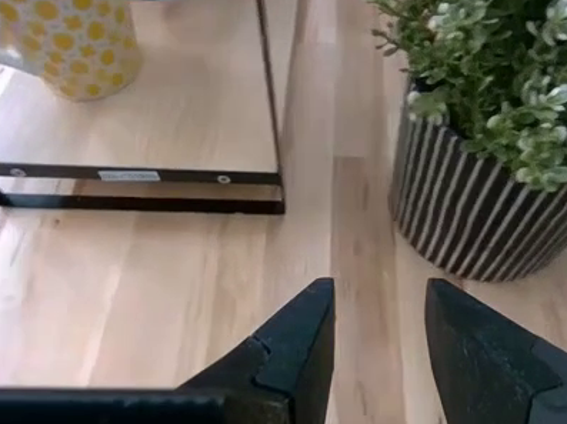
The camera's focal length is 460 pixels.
With the picture turned half a revolution, where would the yellow-dotted mug lie relative to the gripper, right or left?
=> right
If the gripper is at the image centre, which way, right or left, must it move in the image to reach the yellow-dotted mug?
=> left
